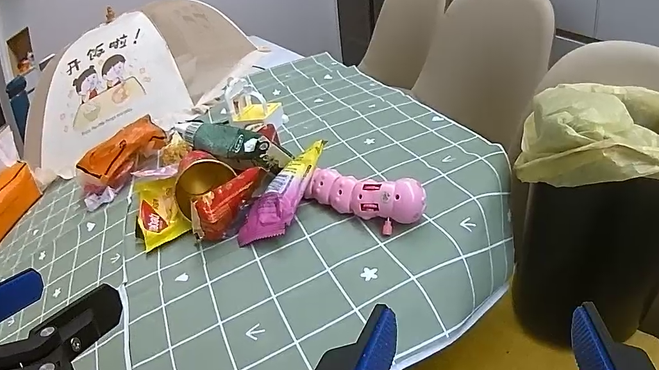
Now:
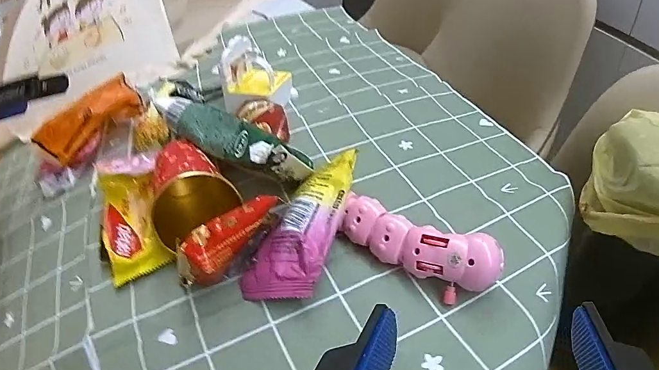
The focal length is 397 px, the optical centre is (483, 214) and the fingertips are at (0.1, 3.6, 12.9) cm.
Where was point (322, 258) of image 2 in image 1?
[293, 209]
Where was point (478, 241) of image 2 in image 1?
[403, 182]
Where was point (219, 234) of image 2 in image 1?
[220, 195]
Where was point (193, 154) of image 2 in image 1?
[205, 155]
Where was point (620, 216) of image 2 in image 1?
[535, 161]
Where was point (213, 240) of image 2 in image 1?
[216, 200]
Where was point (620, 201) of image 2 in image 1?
[537, 151]
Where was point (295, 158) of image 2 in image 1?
[277, 149]
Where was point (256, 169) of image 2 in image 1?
[249, 158]
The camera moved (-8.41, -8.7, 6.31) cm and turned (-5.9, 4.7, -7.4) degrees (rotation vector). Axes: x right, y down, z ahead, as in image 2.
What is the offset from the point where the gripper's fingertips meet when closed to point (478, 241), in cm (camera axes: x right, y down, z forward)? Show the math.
In image 1: (403, 182)
Lens distortion: small
Without the rotation = (403, 182) rotated by (5.9, -4.7, 7.4) degrees = (375, 127)
Disparity in y = 127 - 241 = -114 px
Pixels from centre = 127 - 214 = -87 px
Depth = (focal length * move down - pixels from centre * move ahead) / disparity = (397 * (-8.7) - (-87) * 6.31) / (-114) = (-3453.9 - (-548.97)) / (-114) = -2904.93 / (-114) = 25.5 cm
Right of the camera = (x - centre x) * depth / focal length = (478 - 483) * 25.5 / 397 = -0.3 cm
Down from the camera = (y - centre y) * depth / focal length = (241 - 214) * 25.5 / 397 = 1.7 cm
Offset = (right, down, depth) - fingertips = (-0.3, 1.7, 25.5) - (0.1, 3.6, 12.9) = (-0.4, -1.9, 12.6) cm
Between the fingers? no
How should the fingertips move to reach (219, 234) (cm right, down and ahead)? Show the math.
In image 1: (220, 195)
Lens distortion: too large to triangulate
Estimated depth ≈ 19.8 cm
Right of the camera ≈ -15.7 cm
Down from the camera ≈ 1.2 cm
Offset = (right, down, depth) - fingertips = (-15.7, 1.2, 19.8) - (0.1, 3.6, 12.9) = (-15.8, -2.4, 6.9) cm
Between the fingers? no
